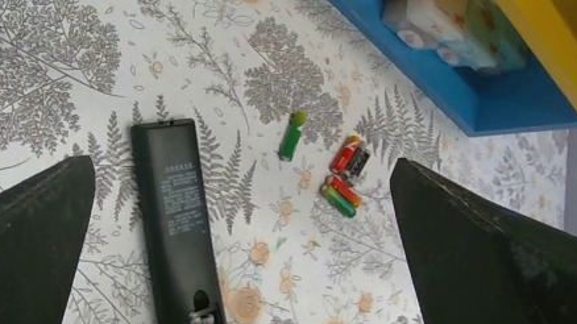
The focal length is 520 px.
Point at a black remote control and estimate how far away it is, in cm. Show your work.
Pixel: (182, 250)
Edge pixels: (149, 268), (214, 258)
Span in pixels = sqrt((214 - 149)^2 + (268 - 258)^2) = 66 px
Real span ≈ 4.4 cm
Depth = focal length * real span / span in pixels = 520 * 4.4 / 66 = 34.7 cm
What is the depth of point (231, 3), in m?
0.407
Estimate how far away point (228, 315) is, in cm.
36.9
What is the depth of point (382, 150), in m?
0.513
